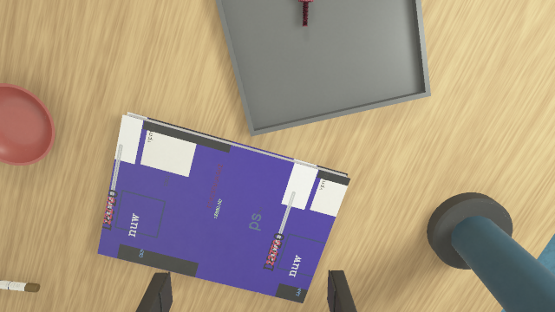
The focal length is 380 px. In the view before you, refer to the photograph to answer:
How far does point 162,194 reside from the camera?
1.341 ft

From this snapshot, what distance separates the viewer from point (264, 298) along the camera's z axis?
0.469 metres

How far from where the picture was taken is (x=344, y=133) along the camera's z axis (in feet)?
1.336

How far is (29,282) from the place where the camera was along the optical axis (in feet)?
1.498

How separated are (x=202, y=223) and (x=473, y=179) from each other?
0.307 metres

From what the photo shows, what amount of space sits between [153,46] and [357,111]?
0.215 meters

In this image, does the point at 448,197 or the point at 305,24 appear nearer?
the point at 305,24

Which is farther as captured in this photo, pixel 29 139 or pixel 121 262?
pixel 121 262

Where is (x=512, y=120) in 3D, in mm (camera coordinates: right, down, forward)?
(251, -38, 405)

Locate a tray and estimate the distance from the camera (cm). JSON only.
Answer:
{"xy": [323, 58], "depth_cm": 38.0}

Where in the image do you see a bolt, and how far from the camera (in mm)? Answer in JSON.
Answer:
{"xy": [305, 10], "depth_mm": 358}

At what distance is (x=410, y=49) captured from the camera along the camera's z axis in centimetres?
37.9

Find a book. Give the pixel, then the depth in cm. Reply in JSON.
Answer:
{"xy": [218, 209], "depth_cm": 41.5}

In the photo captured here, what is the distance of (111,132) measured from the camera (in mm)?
403

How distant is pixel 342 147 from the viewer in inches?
16.21

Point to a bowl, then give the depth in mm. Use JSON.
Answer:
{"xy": [23, 126], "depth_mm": 396}

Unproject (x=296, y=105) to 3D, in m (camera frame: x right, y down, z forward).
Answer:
(0.019, -0.053, 0.394)

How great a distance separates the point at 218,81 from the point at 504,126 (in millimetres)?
307

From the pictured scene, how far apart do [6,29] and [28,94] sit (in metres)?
0.065

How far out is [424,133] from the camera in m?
0.408

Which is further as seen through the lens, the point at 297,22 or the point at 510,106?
the point at 510,106
